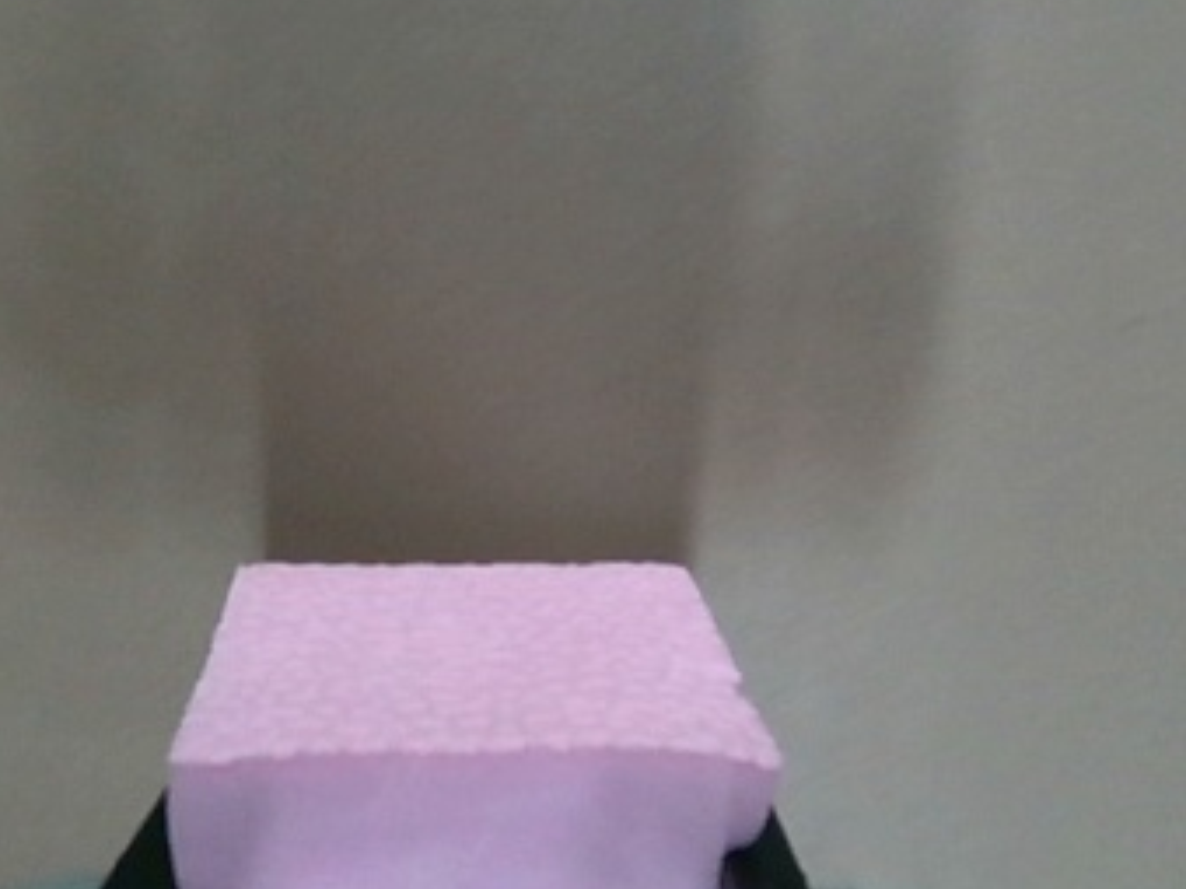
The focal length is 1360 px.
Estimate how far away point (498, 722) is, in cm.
12.7
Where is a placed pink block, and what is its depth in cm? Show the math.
Pixel: (467, 789)
Endpoints: (176, 869), (715, 869)
Span in the image = 715 - 176 = 539 px
True span ≈ 4.9 cm
Distance = focal length · true span / span in the image = 1360 · 4.9 / 539 = 12.4 cm
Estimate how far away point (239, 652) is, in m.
0.142
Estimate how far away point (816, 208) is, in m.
0.195
